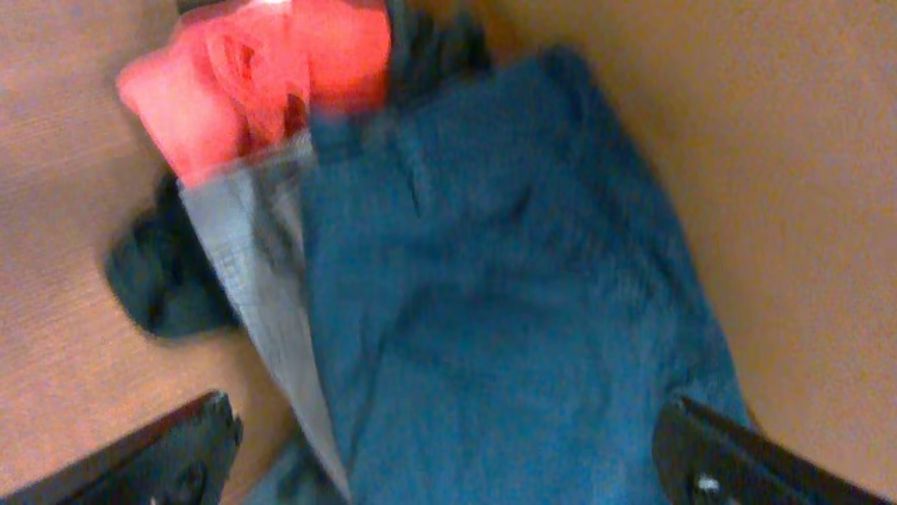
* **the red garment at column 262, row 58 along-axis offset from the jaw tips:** 192 mm.
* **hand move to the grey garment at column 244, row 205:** Left by 97 mm, then up by 0 mm, then forward by 136 mm.
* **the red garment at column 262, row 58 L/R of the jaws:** Left.
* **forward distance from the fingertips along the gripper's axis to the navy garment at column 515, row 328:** 116 mm.
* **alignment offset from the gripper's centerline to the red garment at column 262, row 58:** Left by 99 mm, then up by 64 mm.
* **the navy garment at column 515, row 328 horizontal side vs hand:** Right.
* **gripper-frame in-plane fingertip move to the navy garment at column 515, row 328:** Right by 34 mm, then down by 57 mm.
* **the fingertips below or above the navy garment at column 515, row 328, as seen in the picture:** Below.
